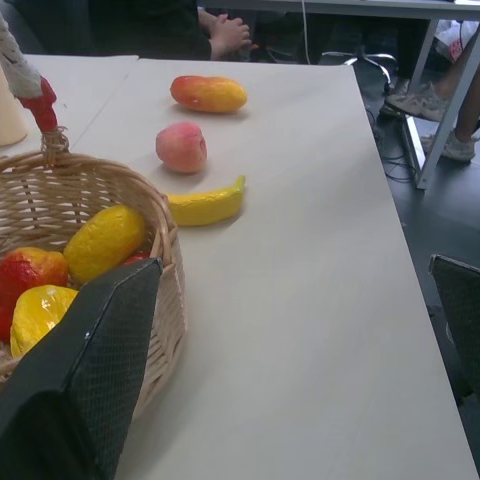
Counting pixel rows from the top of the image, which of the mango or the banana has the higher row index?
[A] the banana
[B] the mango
A
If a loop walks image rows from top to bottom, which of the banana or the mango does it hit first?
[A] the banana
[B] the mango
B
